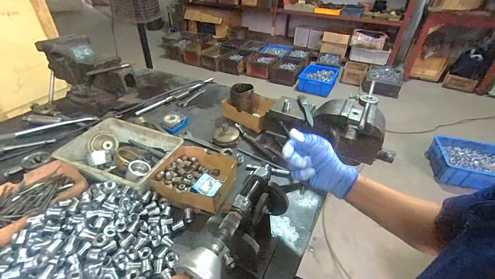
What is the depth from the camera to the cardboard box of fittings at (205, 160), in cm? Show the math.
Opposite edges: (156, 168), (230, 190)
Physical size across the line of sight ≈ 18.4 cm
Apparent size = √((230 − 156)² + (190 − 168)²) = 77 px
Focal length ≈ 250 px
Depth = focal length × physical size ÷ apparent size = 250 × 18.4 ÷ 77 = 59.7 cm
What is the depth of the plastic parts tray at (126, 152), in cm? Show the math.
Opposite edges: (52, 156), (183, 141)
Physical size across the line of sight ≈ 32.5 cm
Apparent size = √((183 − 52)² + (156 − 141)²) = 132 px
Depth = focal length × physical size ÷ apparent size = 250 × 32.5 ÷ 132 = 61.6 cm
